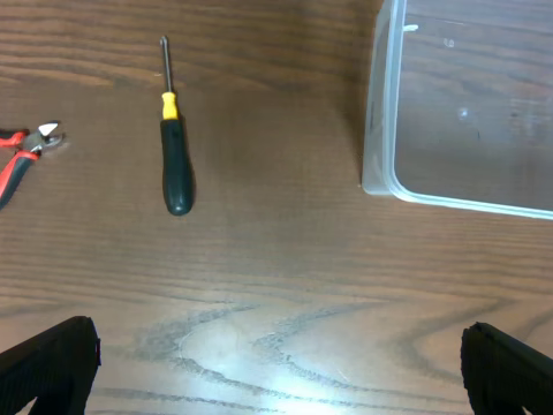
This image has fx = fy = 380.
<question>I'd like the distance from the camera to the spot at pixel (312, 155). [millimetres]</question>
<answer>319 mm</answer>
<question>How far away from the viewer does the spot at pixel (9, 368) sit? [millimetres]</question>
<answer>68 mm</answer>
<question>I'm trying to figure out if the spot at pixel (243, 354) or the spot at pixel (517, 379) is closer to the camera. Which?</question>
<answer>the spot at pixel (517, 379)</answer>
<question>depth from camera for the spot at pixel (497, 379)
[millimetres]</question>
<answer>79 mm</answer>
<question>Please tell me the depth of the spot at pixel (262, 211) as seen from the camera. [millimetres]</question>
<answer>316 mm</answer>
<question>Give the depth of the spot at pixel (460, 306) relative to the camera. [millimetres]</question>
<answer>319 mm</answer>
